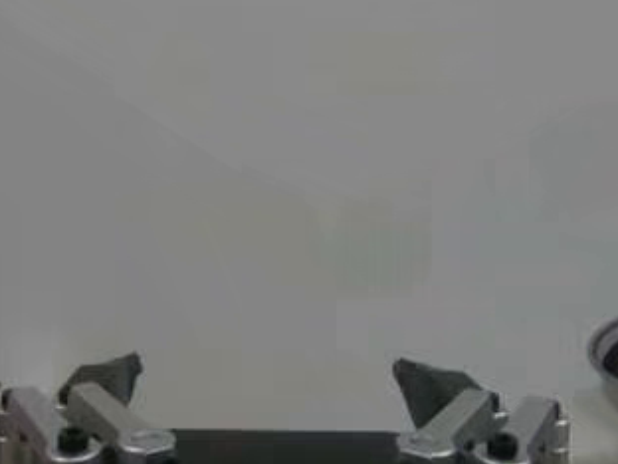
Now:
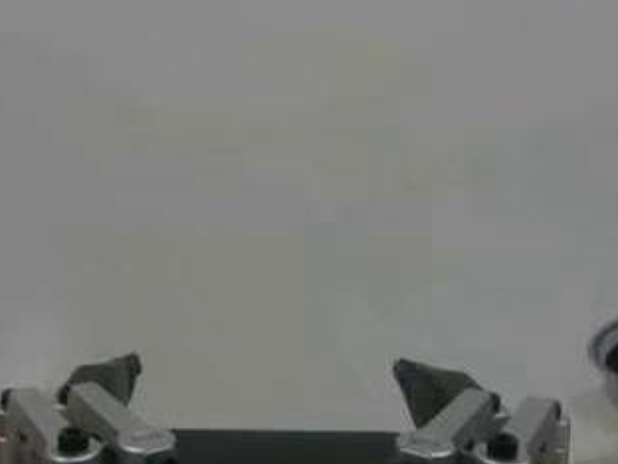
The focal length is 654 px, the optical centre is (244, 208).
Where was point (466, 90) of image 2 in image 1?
[463, 96]
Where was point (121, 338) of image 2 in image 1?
[124, 339]
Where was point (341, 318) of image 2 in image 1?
[343, 321]
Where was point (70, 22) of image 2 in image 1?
[72, 32]
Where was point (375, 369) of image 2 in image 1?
[376, 370]
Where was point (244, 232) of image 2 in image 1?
[247, 238]
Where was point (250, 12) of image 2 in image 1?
[250, 21]
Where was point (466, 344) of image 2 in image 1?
[466, 345]
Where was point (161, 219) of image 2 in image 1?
[164, 225]
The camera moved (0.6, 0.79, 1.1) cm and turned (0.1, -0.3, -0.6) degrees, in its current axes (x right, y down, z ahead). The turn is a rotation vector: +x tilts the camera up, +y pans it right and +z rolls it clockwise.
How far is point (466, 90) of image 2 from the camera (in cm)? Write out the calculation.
Match in image 1: (463, 96)
Lens distortion: small
Without the rotation = (463, 96) rotated by (-0.1, 0.3, 0.6) degrees = (468, 99)
Shift in y = 99 - 90 = 9 px, too small to triangulate
Depth by eye ~ 62.1 cm
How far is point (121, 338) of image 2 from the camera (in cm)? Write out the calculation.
Match in image 1: (124, 339)
Lens distortion: small
Without the rotation = (124, 339) rotated by (-0.1, 0.3, 0.6) degrees = (126, 339)
Shift in x = 126 - 121 = 5 px, too small to triangulate
Depth by eye ~ 70.2 cm
